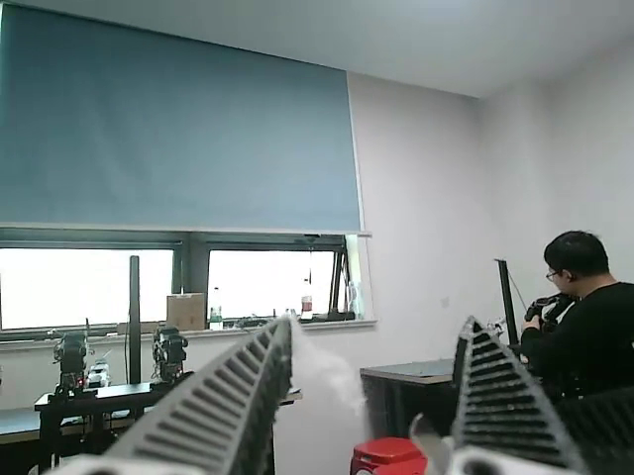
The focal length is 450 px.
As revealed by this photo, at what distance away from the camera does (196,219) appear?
1.917 meters

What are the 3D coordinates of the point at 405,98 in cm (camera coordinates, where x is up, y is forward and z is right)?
(74.7, 252.0, 55.3)

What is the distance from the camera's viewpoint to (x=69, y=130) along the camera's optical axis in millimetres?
1785

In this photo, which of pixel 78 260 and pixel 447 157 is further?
pixel 447 157

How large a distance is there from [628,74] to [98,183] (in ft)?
8.138

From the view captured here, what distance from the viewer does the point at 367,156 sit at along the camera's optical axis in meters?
2.353

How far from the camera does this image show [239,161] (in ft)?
6.697

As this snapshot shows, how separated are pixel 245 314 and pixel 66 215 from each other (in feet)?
2.829

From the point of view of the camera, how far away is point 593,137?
229.0 cm

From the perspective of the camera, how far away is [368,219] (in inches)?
89.82

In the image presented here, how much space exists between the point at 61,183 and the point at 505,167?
2.263 m

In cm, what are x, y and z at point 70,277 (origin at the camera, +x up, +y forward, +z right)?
(-18.3, 181.0, -94.5)

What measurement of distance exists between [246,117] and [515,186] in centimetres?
154.5

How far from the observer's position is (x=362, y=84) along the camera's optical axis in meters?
2.430

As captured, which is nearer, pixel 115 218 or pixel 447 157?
pixel 115 218

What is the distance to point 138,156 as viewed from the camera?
1.869 metres

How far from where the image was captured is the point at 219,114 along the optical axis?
2.047 m

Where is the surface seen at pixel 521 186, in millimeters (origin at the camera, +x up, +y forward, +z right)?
(252, 2501, 1190)

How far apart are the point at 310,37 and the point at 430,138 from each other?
893mm

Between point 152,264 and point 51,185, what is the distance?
19.59 inches
